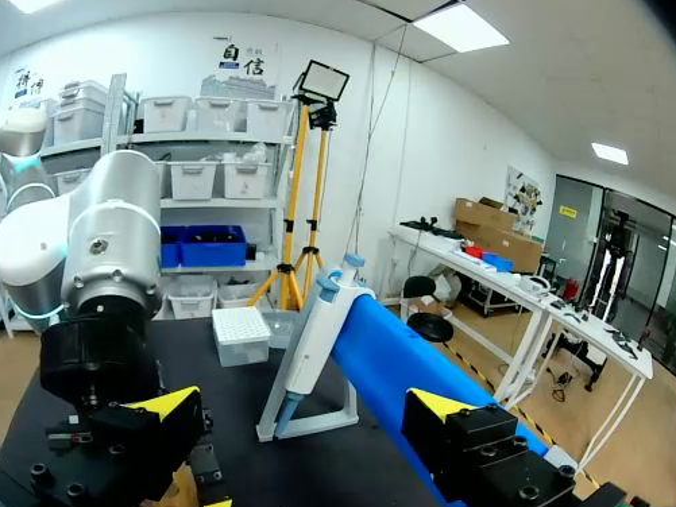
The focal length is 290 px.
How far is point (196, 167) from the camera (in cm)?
142.3
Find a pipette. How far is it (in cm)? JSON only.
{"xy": [320, 326], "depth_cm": 24.8}
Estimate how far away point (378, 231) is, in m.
2.711
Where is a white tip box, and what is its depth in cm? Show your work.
Position in the image: (239, 335)
Edge pixels: (215, 339), (270, 332)
Size in pixels = sqrt((270 - 215)^2 + (339 - 332)^2) = 55 px
Actual size: about 10.8 cm
Depth = focal length * actual size / size in pixels = 290 * 10.8 / 55 = 56.9 cm
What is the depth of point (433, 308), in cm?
210.5
